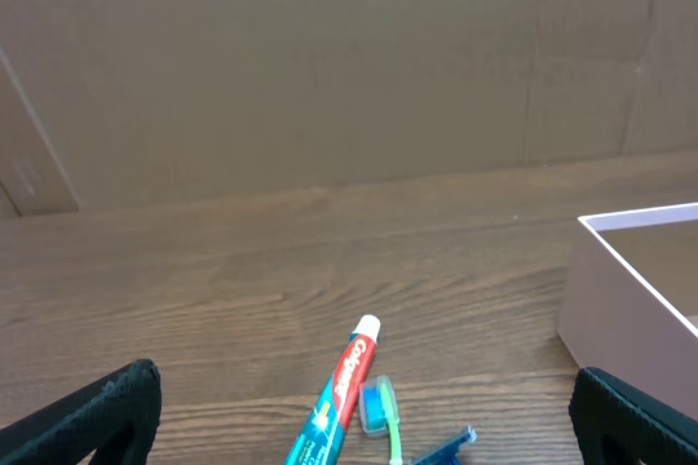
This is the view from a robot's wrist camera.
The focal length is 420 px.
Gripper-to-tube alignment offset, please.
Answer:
left by 3.4 cm and down by 14.9 cm
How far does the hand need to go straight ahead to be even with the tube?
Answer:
9.6 cm
